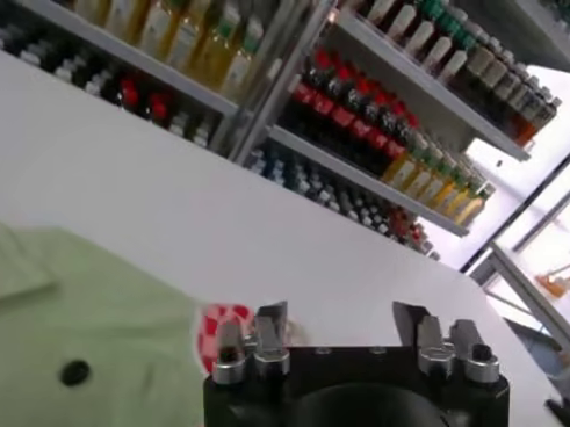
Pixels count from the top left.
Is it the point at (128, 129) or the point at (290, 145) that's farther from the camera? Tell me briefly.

The point at (290, 145) is further away.

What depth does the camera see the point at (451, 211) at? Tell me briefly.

Around 138.2 cm.

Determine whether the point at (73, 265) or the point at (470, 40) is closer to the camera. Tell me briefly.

The nearer one is the point at (73, 265).

